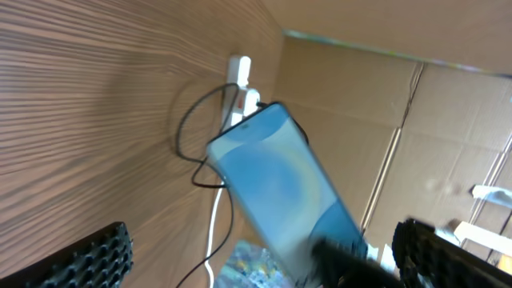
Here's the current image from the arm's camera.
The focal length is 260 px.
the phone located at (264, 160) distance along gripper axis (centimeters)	11.1
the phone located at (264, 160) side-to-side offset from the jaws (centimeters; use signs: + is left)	-0.7
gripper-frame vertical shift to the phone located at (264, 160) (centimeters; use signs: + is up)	-3.1
